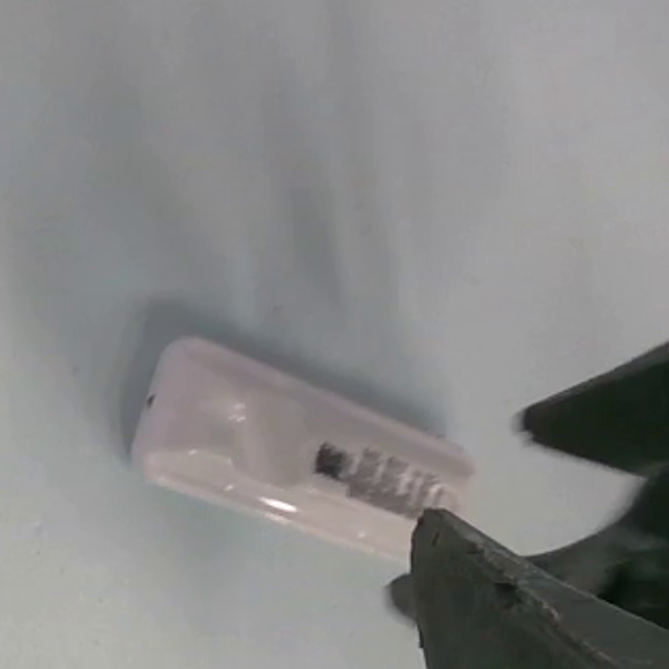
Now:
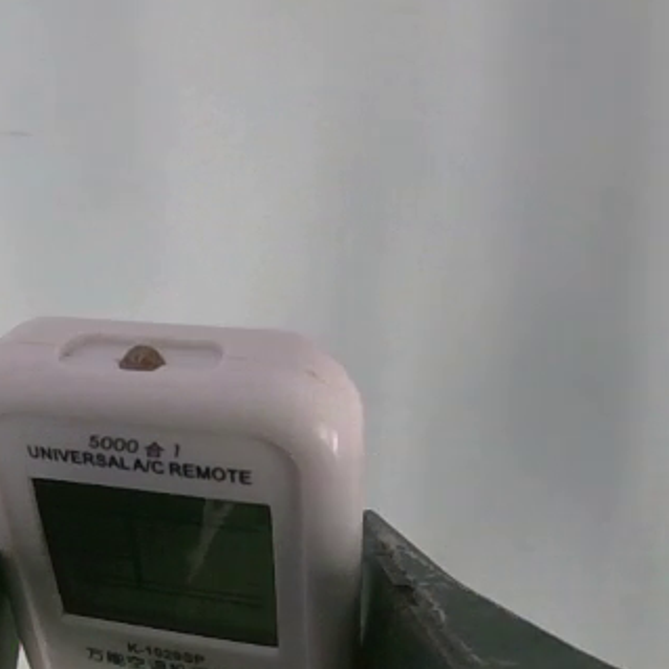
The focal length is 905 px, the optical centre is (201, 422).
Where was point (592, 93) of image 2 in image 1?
[472, 1]
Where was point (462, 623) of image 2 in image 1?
on the gripper
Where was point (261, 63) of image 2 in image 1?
out of view
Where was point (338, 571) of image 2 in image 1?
moved
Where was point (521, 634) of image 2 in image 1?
on the gripper
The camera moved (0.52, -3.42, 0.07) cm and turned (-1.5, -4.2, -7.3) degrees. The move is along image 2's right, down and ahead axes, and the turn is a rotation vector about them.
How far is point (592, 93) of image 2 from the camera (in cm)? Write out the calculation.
In image 1: (472, 1)
Lens distortion: small
Without the rotation = (472, 1) rotated by (1.5, 4.2, 7.3) degrees = (605, 4)
Shift in y = 4 - 93 = -89 px
Pixels from centre = 4 - 422 = -418 px
Depth = (focal length · move down - pixels from centre · move ahead) / shift = (905 · (-3.42) - (-418) · 0.07) / (-89) = (-3095.1 - (-29.26)) / (-89) = -3065.84 / (-89) = 34.4 cm
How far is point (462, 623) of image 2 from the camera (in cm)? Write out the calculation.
In image 1: it moves with the camera, so can't triangulate
Depth by eye ≈ 9.8 cm
